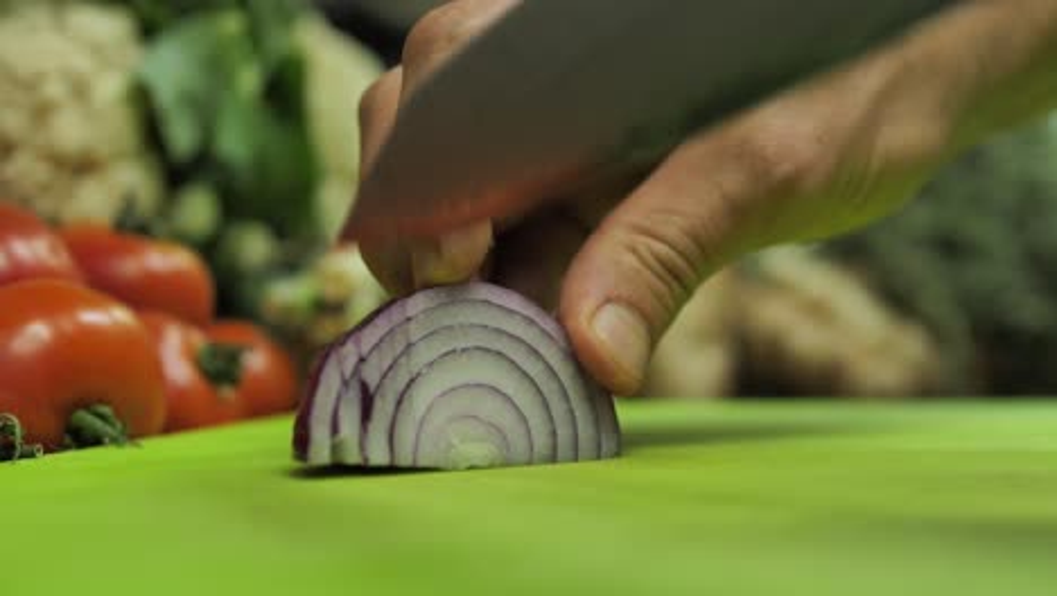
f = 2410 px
Input: Estimate the camera's range to the halved red onion.
a) 120.9 cm
b) 563.4 cm
c) 56.0 cm
d) 261.0 cm
Output: c
Input: what depth is the red tomato at (143, 272) at
a) 80.9 cm
b) 130.5 cm
Output: a
